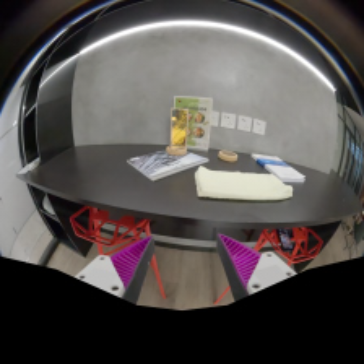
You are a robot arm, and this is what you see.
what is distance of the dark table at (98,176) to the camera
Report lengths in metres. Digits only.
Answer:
0.489
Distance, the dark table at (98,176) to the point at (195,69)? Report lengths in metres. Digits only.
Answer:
0.766
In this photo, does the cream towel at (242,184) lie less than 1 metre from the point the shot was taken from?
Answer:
yes
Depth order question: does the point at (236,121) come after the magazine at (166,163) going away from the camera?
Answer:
yes
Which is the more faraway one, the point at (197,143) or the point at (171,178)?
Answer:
point at (197,143)
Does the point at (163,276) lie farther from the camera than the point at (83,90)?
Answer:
yes
